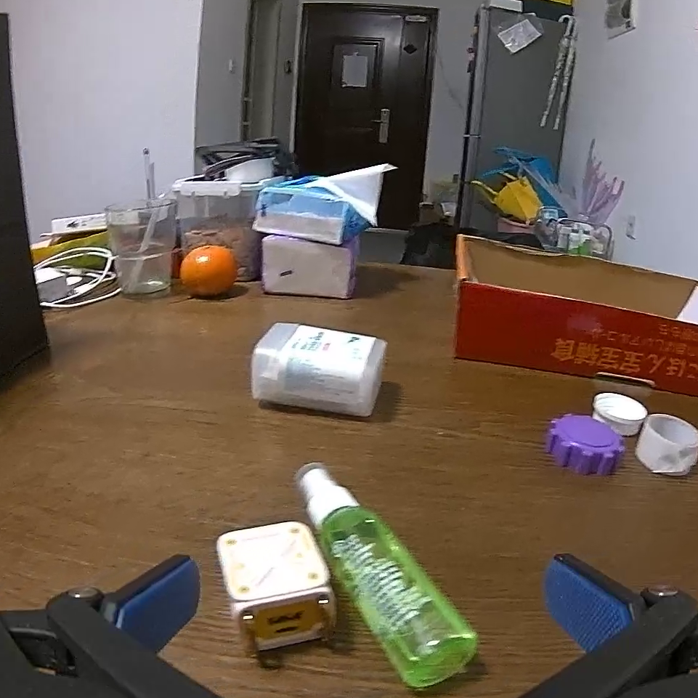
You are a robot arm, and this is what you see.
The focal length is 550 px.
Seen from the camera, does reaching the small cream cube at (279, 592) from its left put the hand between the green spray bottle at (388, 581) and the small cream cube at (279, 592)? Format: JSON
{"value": "no"}
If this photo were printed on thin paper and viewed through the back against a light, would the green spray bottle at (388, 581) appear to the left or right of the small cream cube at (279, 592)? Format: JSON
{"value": "left"}
